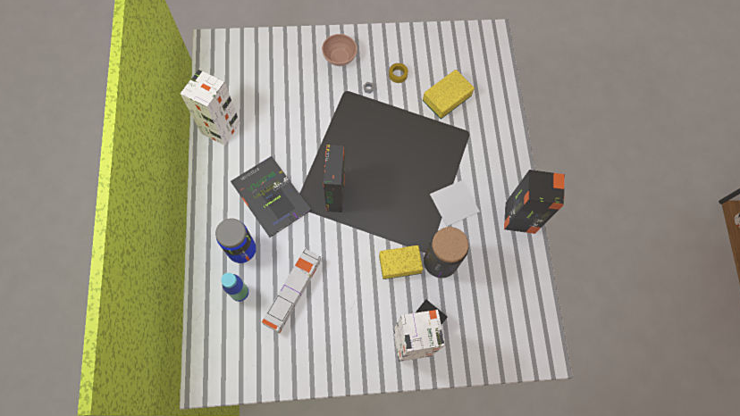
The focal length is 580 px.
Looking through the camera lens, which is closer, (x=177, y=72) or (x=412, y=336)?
(x=412, y=336)

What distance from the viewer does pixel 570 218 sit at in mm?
2443

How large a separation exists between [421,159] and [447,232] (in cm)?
28.7

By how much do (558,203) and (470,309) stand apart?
32.0 cm

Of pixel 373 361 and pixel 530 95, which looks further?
pixel 530 95

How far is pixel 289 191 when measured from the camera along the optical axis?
1.419m

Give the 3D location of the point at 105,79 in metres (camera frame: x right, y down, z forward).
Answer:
(-1.176, -0.569, 2.600)

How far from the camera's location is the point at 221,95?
1.322 meters

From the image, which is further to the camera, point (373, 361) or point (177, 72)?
point (177, 72)

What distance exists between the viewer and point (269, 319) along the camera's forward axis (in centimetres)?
128.5

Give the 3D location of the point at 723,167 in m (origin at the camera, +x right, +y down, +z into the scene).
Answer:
(1.572, -0.181, 2.549)

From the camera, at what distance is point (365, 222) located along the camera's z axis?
140.9 cm

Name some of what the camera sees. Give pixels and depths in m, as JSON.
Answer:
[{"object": "sponge", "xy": [400, 262], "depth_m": 1.336}, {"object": "box", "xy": [291, 291], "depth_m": 1.307}, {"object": "tile", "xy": [454, 203], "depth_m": 1.430}]

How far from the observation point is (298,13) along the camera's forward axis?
9.039 ft

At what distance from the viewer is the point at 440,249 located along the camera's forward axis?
4.051ft

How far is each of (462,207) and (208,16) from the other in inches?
73.38

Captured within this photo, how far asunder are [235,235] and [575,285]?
159.3 centimetres

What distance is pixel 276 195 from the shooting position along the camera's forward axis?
1414mm
